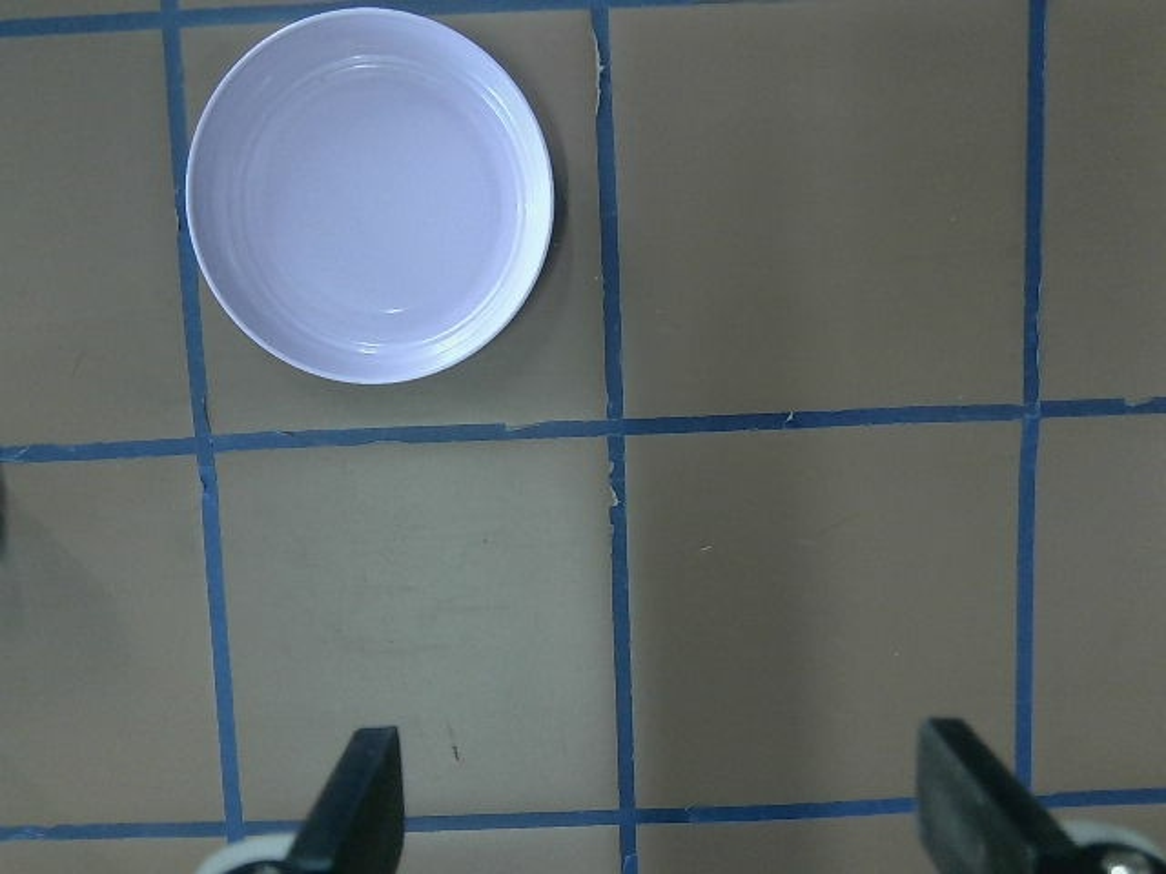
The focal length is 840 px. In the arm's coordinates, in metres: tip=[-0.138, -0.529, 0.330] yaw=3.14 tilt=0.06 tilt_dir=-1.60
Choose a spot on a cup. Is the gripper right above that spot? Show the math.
Cup: pixel (370, 193)
Where the gripper would land: (613, 508)
Error right in the image ≈ -0.135 m
Error up in the image ≈ 0.185 m
Image right, in the arm's axes = (cos(yaw), sin(yaw)) = (cos(3.14), sin(3.14)) = (-1.000, 0.002)
Image up, in the arm's axes = (-sin(yaw), cos(yaw)) = (-0.002, -1.000)
Move = error right × image right + error up × image up = -0.135 × (-1.000, 0.002) + 0.185 × (-0.002, -1.000) = (0.135, -0.185) m
Target = tip + move = (-0.138, -0.529) + (0.135, -0.185) = (-0.003, -0.714) m
Distance to move = √(0.135² + (-0.185)²) = 0.229 m
Lined up (within 0.02 m)? 0.229 ≥ 0.02, so no
